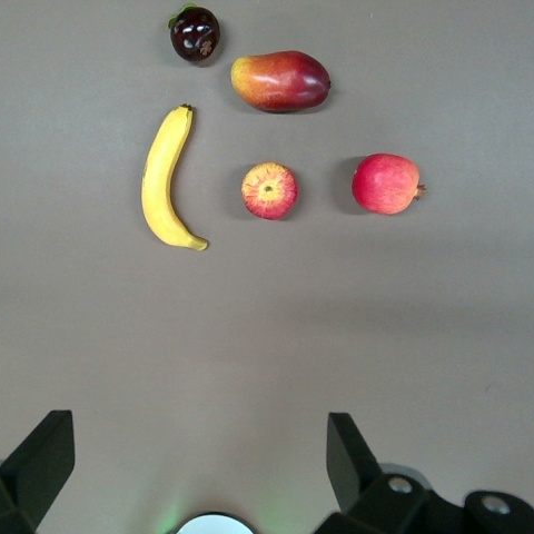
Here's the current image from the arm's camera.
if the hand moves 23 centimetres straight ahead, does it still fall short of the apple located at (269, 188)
Yes
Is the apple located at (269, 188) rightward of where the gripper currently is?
Yes
